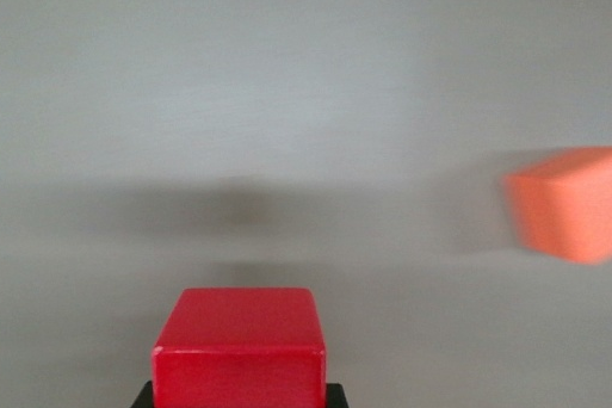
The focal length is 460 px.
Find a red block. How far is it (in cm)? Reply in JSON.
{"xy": [238, 354], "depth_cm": 13.2}
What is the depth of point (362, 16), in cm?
25.5
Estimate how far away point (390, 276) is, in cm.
28.5
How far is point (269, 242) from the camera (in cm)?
27.6
